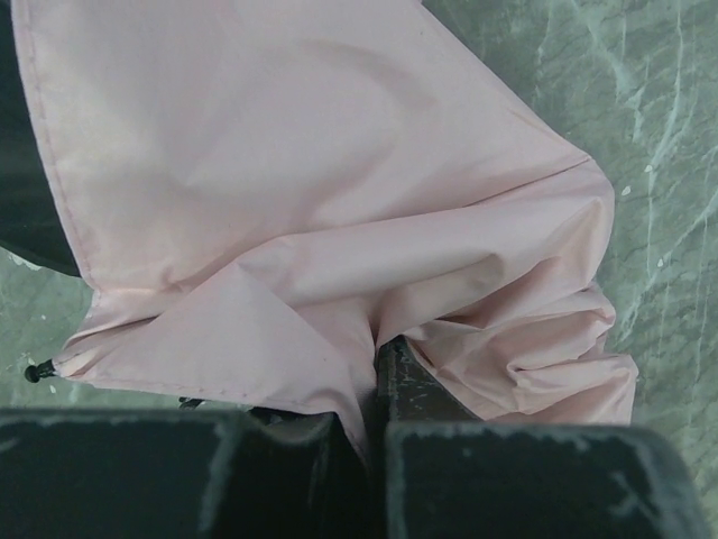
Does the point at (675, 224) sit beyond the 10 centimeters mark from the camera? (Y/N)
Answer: Y
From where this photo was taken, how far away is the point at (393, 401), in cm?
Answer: 8.5 centimeters
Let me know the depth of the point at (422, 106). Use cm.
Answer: 14.2 centimeters
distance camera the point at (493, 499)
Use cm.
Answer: 3.1 centimeters
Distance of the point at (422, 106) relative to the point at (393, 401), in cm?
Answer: 9.2 centimeters
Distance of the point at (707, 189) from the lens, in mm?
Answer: 202 millimeters
